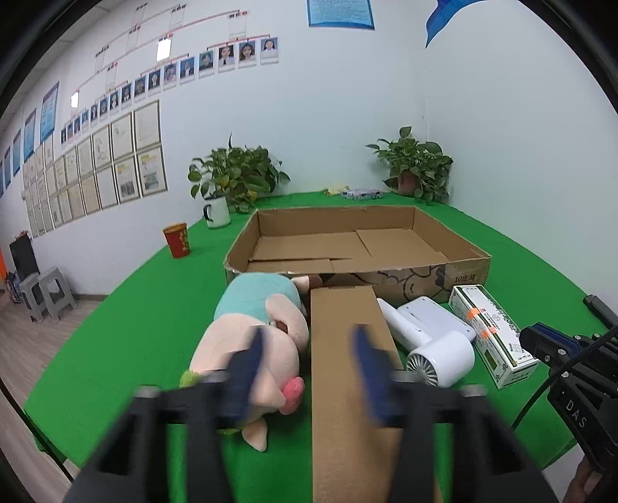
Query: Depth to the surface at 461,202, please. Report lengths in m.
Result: 0.902 meters
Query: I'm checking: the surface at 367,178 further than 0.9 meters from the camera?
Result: yes
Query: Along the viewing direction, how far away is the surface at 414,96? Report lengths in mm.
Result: 1073 millimeters
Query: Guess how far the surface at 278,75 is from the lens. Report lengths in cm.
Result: 103.5 centimeters
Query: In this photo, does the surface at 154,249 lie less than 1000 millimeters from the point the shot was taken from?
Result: no
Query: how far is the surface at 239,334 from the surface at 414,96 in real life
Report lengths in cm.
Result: 157.8 centimeters
